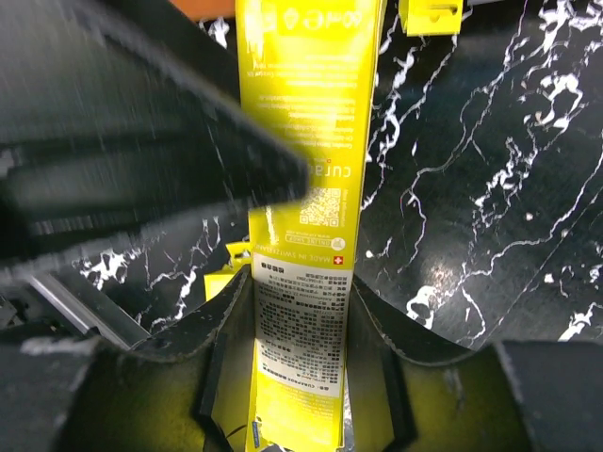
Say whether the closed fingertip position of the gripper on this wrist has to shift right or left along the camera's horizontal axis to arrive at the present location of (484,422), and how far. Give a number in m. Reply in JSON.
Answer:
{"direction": "right", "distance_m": 0.019}

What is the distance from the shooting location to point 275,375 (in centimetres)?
13.5

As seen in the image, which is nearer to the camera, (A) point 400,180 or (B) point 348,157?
(B) point 348,157

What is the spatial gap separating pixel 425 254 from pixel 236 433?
0.796ft

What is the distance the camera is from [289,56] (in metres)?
0.095

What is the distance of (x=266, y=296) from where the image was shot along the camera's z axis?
12.4 centimetres

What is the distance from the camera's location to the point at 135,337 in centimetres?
38.4

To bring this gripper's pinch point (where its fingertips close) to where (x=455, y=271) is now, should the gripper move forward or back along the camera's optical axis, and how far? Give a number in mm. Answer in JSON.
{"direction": "forward", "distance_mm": 147}

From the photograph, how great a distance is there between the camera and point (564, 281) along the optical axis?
27.4 centimetres

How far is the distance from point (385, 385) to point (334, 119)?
0.066 meters

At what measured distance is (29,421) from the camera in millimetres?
30

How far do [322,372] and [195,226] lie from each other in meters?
0.269

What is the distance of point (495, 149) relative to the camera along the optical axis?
0.289m

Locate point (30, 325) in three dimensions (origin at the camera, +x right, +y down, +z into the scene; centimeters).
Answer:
(-30.2, 10.5, 40.2)

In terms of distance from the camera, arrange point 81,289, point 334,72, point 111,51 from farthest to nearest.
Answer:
point 81,289 → point 334,72 → point 111,51

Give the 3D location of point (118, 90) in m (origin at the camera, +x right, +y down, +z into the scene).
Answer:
(-0.039, -0.029, 0.075)

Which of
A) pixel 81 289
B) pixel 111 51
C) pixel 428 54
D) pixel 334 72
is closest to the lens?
pixel 111 51

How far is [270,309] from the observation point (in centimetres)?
12.5

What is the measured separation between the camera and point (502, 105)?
0.943 feet

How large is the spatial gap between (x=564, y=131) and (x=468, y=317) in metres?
0.160

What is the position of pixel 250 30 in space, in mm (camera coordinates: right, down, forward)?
(-14, -52, 95)

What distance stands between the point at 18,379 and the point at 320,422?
0.121 meters

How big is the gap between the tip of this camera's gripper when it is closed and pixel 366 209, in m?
0.180

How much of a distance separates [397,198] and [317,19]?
232mm

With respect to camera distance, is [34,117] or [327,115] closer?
[34,117]

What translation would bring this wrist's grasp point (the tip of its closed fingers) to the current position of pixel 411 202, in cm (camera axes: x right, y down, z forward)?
(9.0, -4.2, 15.7)

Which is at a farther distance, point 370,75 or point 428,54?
point 428,54
